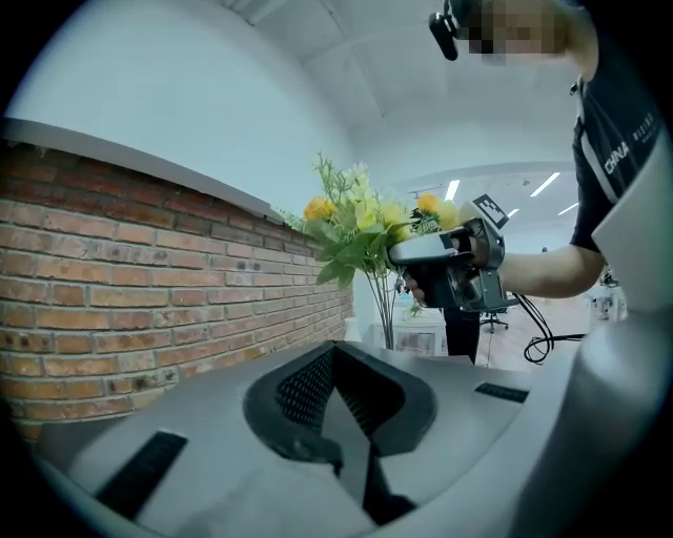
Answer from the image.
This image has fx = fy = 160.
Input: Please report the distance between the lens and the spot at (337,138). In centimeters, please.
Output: 127.5 cm
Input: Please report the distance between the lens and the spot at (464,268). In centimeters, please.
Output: 17.1 cm
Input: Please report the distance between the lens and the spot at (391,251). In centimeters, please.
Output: 17.5 cm
